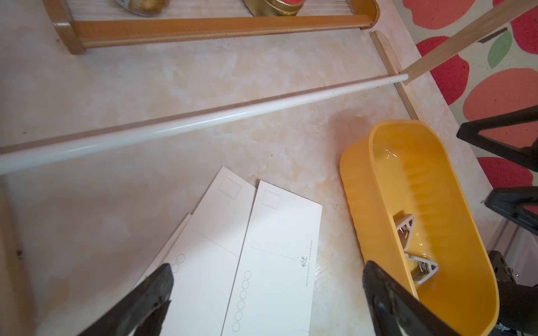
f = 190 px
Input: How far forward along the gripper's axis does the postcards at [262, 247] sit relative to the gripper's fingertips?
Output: ~82 mm
